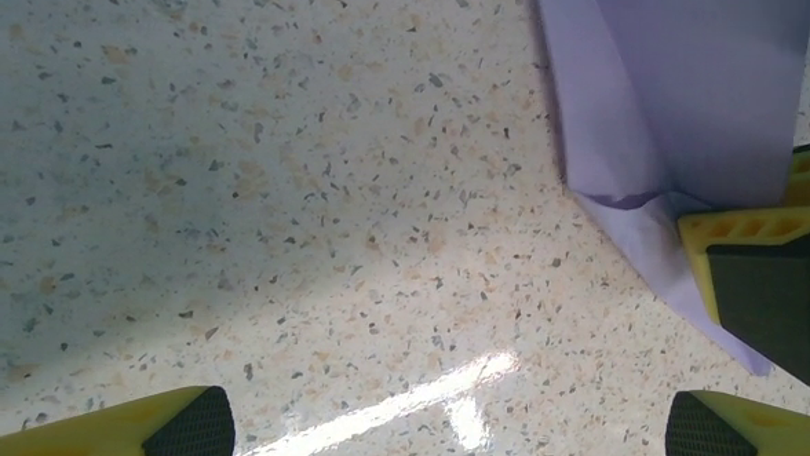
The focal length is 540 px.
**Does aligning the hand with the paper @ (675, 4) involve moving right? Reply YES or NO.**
YES

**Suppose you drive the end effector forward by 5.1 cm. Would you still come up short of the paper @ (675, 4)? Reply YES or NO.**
YES

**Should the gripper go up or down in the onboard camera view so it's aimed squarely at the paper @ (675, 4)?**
up

